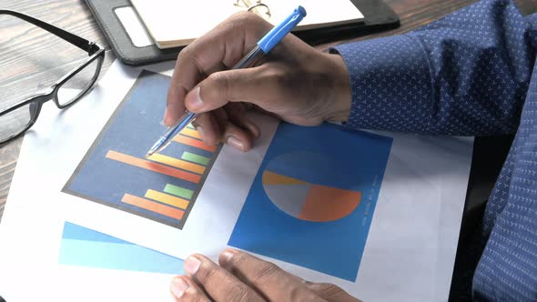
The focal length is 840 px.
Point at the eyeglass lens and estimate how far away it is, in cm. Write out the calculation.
Pixel: (78, 84)
Endpoints: (58, 102), (99, 62)
Apparent span = √((99 - 58)² + (102 - 62)²) = 57 px
Real span ≈ 4.1 cm
Distance = focal length × real span / apparent span = 840 × 4.1 / 57 = 60.4 cm
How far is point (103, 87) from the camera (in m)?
0.604
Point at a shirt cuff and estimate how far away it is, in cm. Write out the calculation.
Pixel: (389, 84)
Endpoints: (369, 40), (408, 131)
Apparent span = √((408 - 369)² + (131 - 40)²) = 99 px
Real span ≈ 7.1 cm
Distance = focal length × real span / apparent span = 840 × 7.1 / 99 = 60.2 cm
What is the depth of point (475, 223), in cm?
57.7
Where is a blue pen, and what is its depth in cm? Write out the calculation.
Pixel: (242, 63)
Endpoints: (146, 156), (304, 10)
Apparent span = √((304 - 146)² + (156 - 10)²) = 215 px
Real span ≈ 14.6 cm
Distance = focal length × real span / apparent span = 840 × 14.6 / 215 = 57.0 cm
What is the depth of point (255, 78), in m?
0.564
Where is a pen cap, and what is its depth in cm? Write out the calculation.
Pixel: (281, 30)
Endpoints: (261, 48), (305, 9)
Apparent span = √((305 - 261)² + (48 - 9)²) = 59 px
Real span ≈ 3.9 cm
Distance = focal length × real span / apparent span = 840 × 3.9 / 59 = 55.5 cm
